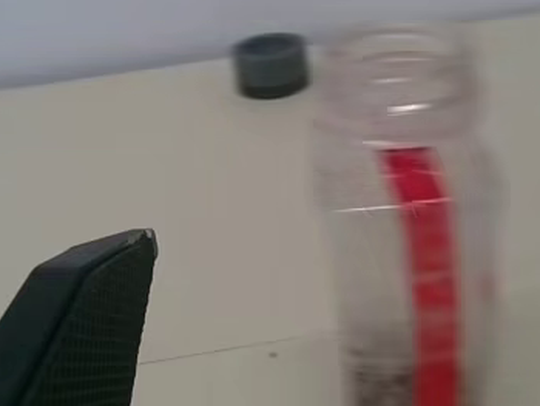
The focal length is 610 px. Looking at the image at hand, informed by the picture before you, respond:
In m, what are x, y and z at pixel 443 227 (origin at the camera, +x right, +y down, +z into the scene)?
(0.044, 0.006, 0.153)

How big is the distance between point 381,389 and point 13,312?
131mm

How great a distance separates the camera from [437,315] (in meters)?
0.160

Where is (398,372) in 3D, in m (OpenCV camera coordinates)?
(0.037, 0.048, 0.171)

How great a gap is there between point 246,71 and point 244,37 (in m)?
0.110

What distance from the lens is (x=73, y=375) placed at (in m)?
0.070

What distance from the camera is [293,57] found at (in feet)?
1.668

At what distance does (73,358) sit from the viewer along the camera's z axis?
0.231 ft

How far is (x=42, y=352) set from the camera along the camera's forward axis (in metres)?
0.065

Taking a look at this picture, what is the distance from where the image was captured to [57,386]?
0.219 ft

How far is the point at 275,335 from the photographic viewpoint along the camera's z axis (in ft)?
0.960

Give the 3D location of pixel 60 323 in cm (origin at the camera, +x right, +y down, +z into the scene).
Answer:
(-2.3, 1.3, 6.9)

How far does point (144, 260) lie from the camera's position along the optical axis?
99mm

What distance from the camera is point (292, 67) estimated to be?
50.9 cm
